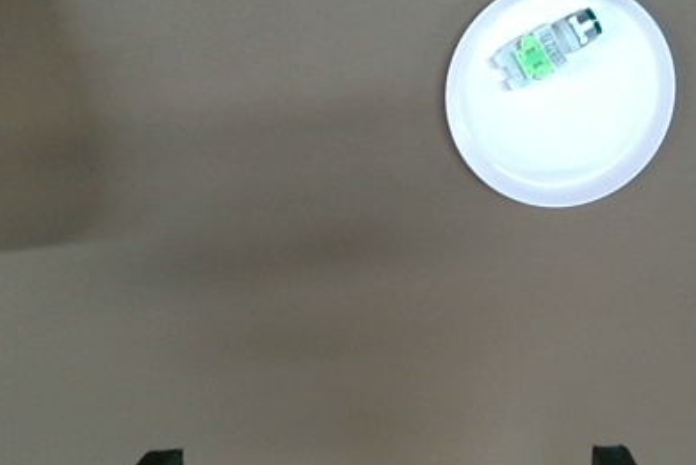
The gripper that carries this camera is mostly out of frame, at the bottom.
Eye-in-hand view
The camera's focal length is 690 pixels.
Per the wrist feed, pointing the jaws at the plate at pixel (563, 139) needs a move up.
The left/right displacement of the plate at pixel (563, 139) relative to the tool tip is 12 centimetres right.
